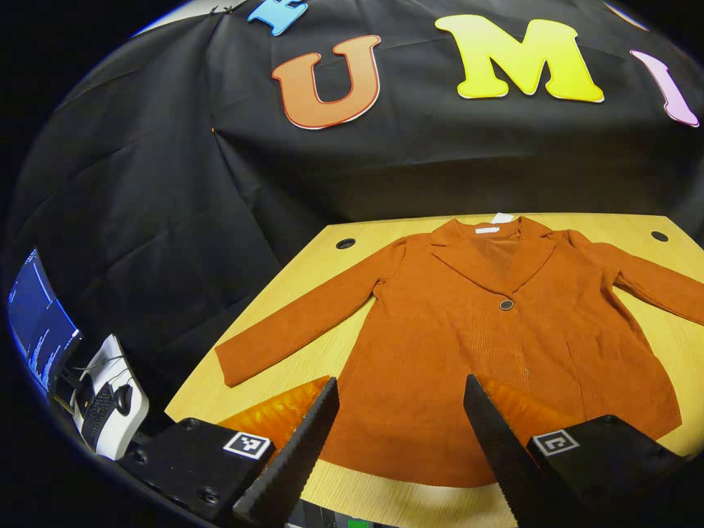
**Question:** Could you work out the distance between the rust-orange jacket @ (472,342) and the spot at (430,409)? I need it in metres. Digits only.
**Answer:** 0.115

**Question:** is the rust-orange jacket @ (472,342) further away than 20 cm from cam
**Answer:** Yes.

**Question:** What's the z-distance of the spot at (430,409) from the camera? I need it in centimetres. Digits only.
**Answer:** 23.9

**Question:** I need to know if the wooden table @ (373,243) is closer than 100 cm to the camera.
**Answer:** Yes.

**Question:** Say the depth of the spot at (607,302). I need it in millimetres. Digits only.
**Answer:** 235

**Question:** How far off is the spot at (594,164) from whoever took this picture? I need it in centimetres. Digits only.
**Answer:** 35.8

